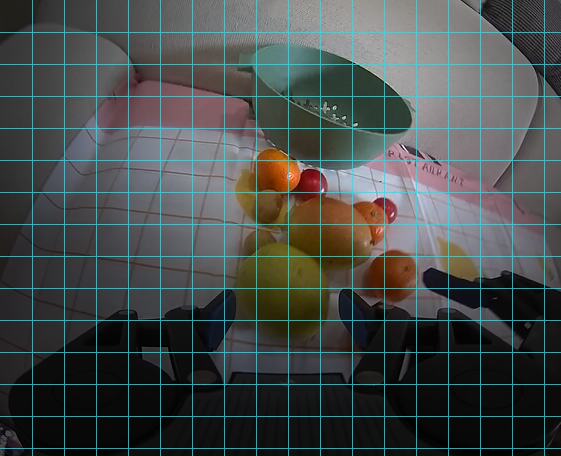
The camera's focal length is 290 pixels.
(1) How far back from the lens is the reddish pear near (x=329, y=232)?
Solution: 8.3 inches.
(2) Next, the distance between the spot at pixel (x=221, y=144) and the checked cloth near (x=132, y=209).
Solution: 4.7 inches.
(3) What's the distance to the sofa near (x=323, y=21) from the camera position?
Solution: 12.2 inches.
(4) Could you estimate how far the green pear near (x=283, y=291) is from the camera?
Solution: 6.8 inches.
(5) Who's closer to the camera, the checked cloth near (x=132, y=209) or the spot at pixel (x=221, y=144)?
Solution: The checked cloth near (x=132, y=209).
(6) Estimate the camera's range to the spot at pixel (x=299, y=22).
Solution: 12.2 inches.
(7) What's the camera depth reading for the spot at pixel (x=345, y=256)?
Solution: 8.4 inches.
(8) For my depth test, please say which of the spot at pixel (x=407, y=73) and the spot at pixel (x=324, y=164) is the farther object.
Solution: The spot at pixel (x=407, y=73).
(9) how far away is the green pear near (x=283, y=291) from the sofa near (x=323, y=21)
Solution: 13.8 inches.
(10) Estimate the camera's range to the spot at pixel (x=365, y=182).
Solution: 12.7 inches.
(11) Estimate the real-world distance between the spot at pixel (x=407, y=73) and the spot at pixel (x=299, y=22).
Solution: 7.0 inches.
